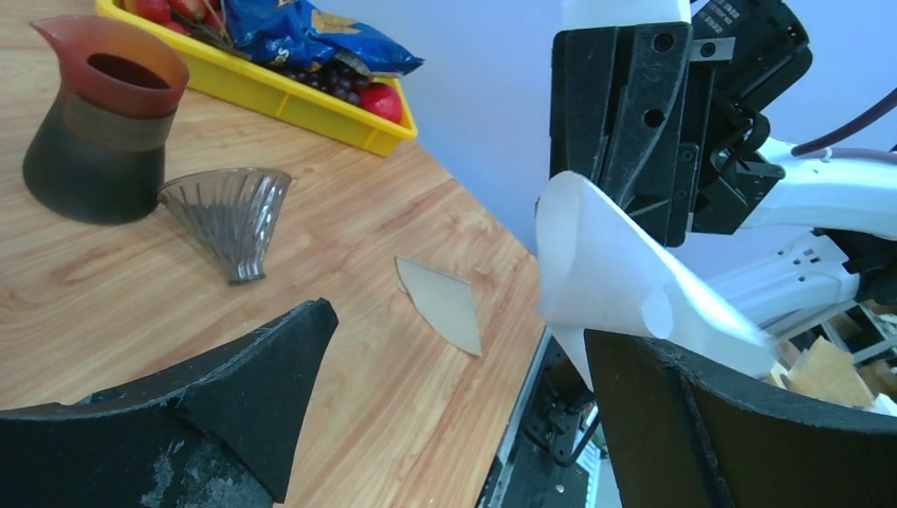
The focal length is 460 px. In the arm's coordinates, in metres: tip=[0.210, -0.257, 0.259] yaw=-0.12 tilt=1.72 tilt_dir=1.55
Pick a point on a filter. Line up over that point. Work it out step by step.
Filter: pixel (625, 279)
Where the gripper would land: below the image
Gap right in the image ≈ 0.020 m
Gap up in the image ≈ -0.017 m (measured parallel to the ground, though from here the point appears above the landing spot)
Image right, in the arm's axes = (cos(yaw), sin(yaw)) = (cos(-0.12), sin(-0.12)) = (0.993, -0.120)
Image up, in the arm's axes = (-sin(yaw), cos(yaw)) = (0.120, 0.993)
Move = gap right · image right + gap up · image up = 0.020 · (0.993, -0.120) + (-0.017) · (0.120, 0.993) = (0.018, -0.019) m
New position = tip + move = (0.210, -0.257) + (0.018, -0.019) = (0.228, -0.276) m
Distance to move = √(0.018² + (-0.019)²) = 0.026 m
Already lined up (within 0.02 m)? 0.026 ≥ 0.02, so no
